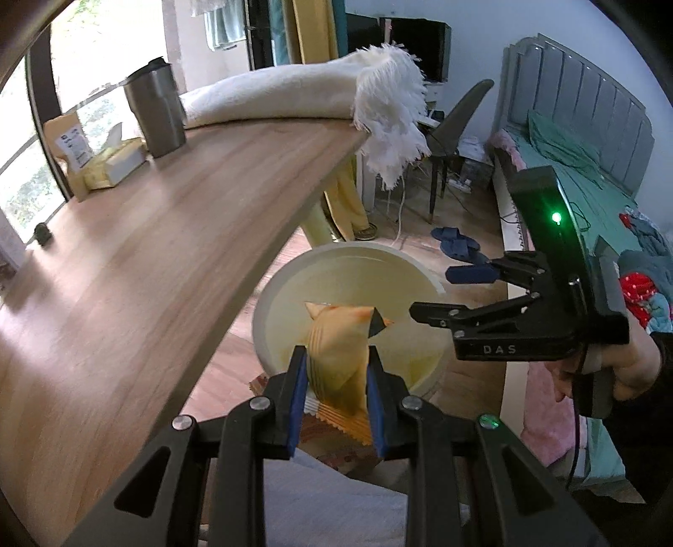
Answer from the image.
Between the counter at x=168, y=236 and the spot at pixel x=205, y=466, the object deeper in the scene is the counter at x=168, y=236.
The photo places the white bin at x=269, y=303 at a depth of 316 mm.
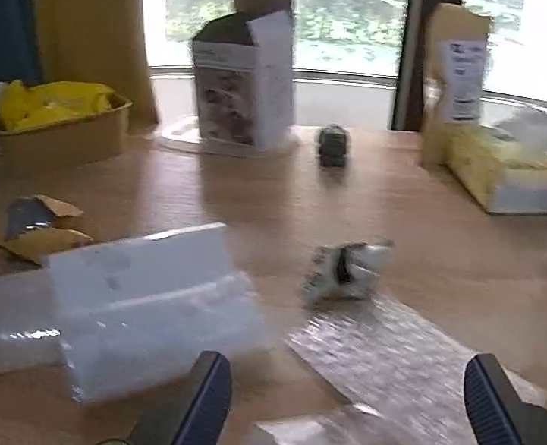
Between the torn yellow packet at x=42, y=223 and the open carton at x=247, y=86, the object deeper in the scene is the open carton.
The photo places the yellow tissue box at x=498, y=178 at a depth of 397 mm.
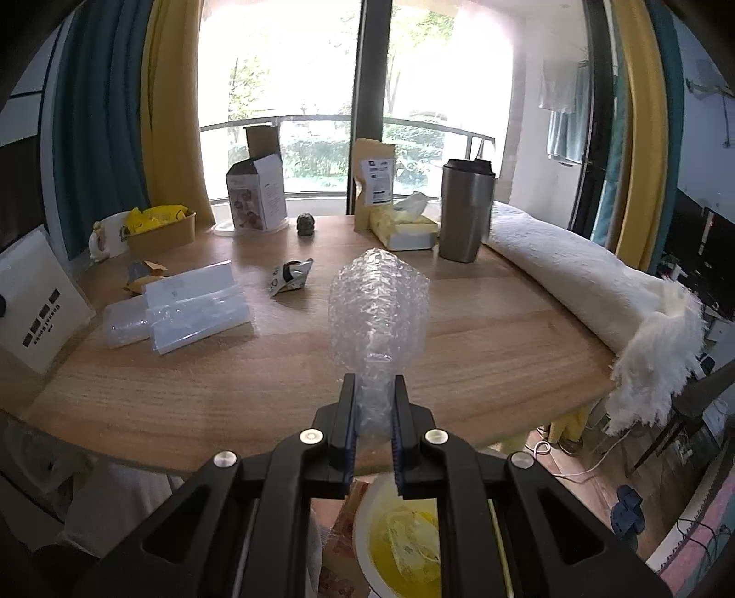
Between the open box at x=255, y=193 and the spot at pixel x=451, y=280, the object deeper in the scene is the open box at x=255, y=193.
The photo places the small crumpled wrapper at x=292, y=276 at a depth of 329 mm.
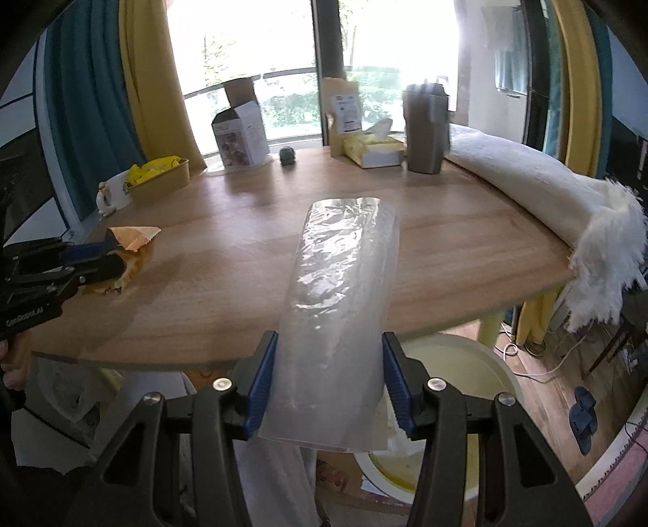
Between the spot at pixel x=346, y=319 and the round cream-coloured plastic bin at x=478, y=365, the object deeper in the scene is the round cream-coloured plastic bin at x=478, y=365.
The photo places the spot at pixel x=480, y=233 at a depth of 257 mm.
